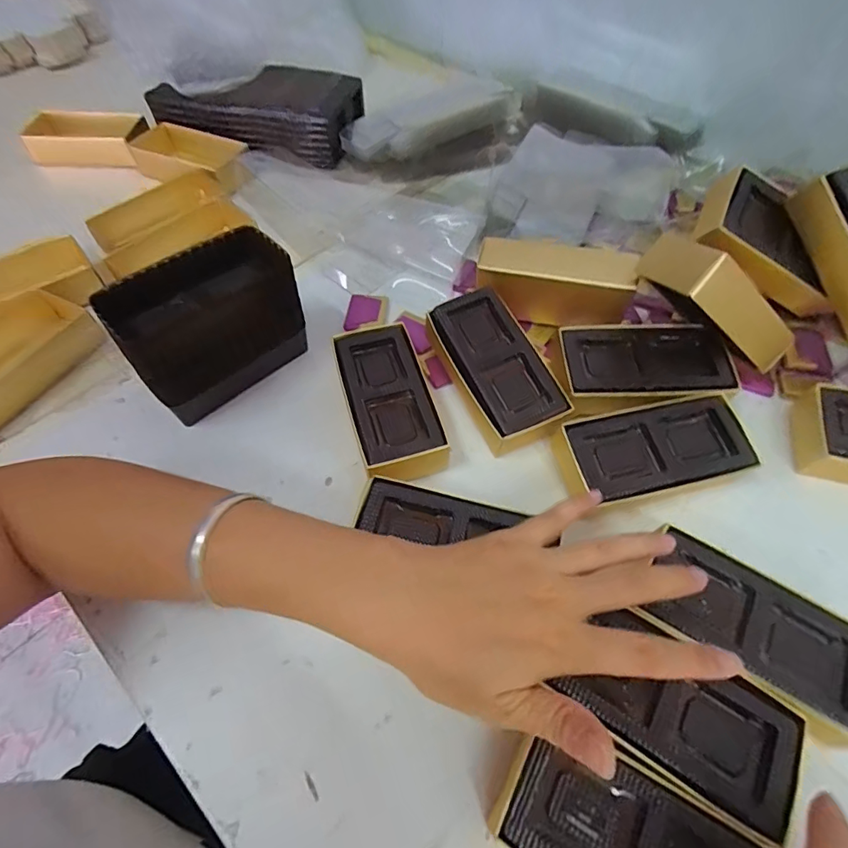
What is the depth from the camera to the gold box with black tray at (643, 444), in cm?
31.6
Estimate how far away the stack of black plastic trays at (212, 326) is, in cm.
34.7
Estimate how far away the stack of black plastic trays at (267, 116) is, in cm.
54.4
